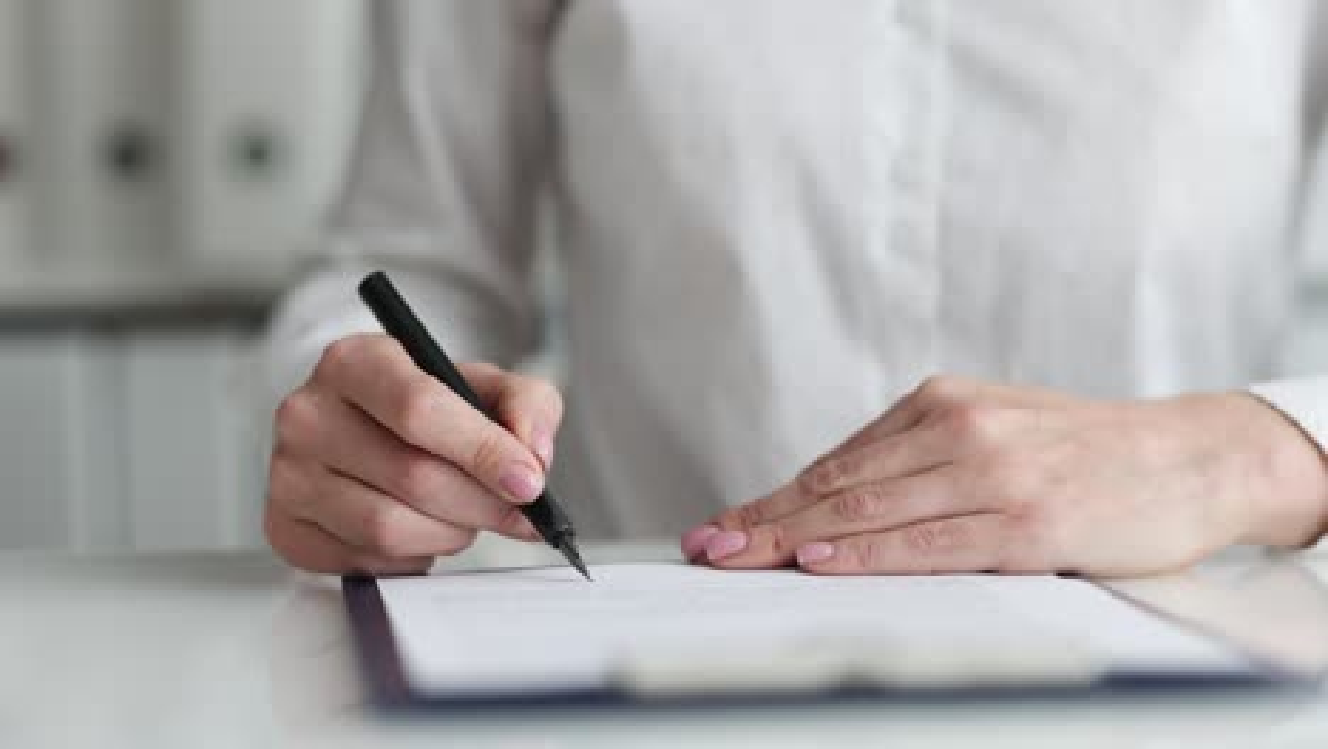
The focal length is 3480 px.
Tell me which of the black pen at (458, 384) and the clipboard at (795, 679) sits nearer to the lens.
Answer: The clipboard sits closer.
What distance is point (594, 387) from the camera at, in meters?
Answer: The depth is 1.331 meters.
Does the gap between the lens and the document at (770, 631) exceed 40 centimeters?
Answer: yep
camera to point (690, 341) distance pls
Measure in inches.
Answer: The camera is 50.2 inches from point (690, 341).
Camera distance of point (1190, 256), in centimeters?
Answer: Approximately 124.8 centimeters.
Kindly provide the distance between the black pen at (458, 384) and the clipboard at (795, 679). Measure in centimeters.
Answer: roughly 22.7 centimeters
